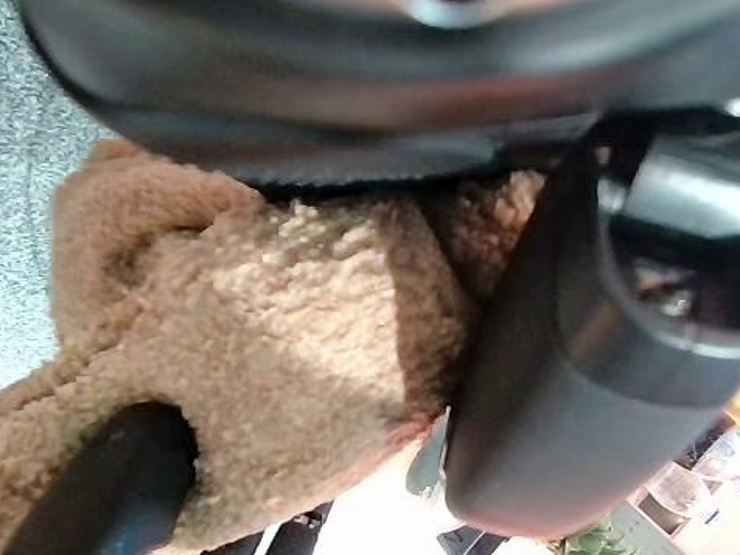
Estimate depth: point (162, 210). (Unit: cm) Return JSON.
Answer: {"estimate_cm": 8.7}
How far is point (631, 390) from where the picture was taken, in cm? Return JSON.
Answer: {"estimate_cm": 5.8}
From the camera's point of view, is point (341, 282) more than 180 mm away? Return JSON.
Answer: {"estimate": false}
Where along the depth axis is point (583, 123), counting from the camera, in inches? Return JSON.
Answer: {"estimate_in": 2.4}
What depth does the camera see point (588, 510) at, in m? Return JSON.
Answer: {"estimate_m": 0.075}
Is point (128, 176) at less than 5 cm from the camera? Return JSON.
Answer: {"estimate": false}
